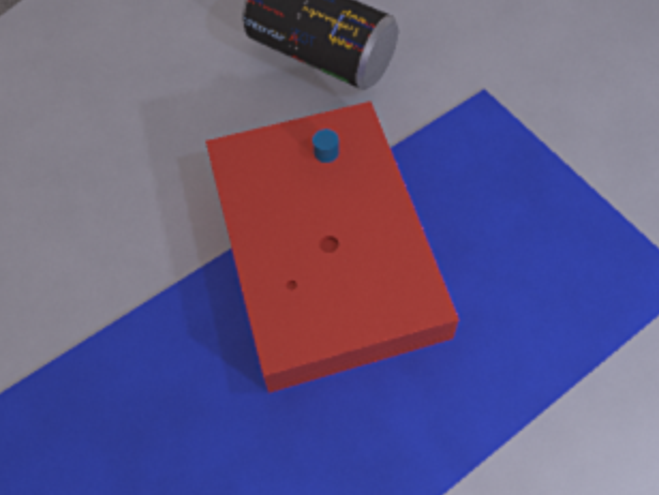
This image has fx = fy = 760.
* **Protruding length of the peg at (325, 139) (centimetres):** 1.7 cm
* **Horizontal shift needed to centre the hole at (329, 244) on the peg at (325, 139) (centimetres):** 7.9 cm
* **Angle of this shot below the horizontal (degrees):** 62°
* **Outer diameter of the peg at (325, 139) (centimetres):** 1.9 cm
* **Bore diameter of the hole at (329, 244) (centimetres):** 1.4 cm
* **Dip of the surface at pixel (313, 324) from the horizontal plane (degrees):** 0°
